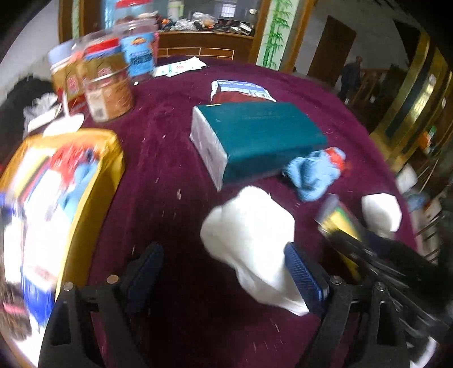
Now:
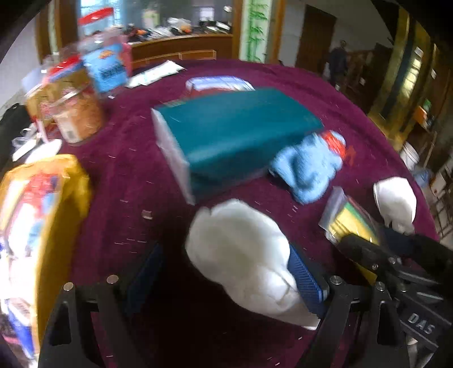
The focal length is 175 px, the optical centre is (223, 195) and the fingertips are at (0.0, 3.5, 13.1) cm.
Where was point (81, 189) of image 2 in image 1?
[118, 165]
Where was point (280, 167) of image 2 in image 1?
[290, 171]
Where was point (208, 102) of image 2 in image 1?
[241, 109]
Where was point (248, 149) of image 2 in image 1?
[270, 154]
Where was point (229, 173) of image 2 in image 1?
[253, 170]
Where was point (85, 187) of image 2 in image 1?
[120, 164]
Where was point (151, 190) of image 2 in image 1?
[182, 174]
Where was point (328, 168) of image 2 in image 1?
[327, 176]
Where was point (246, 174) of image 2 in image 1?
[265, 172]
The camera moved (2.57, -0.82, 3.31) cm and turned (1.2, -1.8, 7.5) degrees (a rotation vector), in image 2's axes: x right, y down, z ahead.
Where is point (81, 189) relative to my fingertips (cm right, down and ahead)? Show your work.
Match in image 1: (118, 165)
Lens distortion: too large to triangulate
Depth ≈ 12.3 cm
Right of the camera ≈ -13.2 cm
Down from the camera ≈ -0.6 cm
Offset = (right, down, depth) − fingertips = (-13.2, -0.6, 12.3) − (0.0, 3.5, 13.1) = (-13.2, -4.1, -0.8) cm
Would closing now pinch that exact spot? no
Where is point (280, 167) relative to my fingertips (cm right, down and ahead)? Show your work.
Match in image 1: (290, 171)
Lens distortion: too large to triangulate
Depth ≈ 14.4 cm
Right of the camera ≈ 4.9 cm
Down from the camera ≈ -2.4 cm
Offset = (right, down, depth) − fingertips = (4.9, -2.4, 14.4) − (0.0, 3.5, 13.1) = (4.9, -5.9, 1.3) cm
Would closing now pinch that exact spot? no
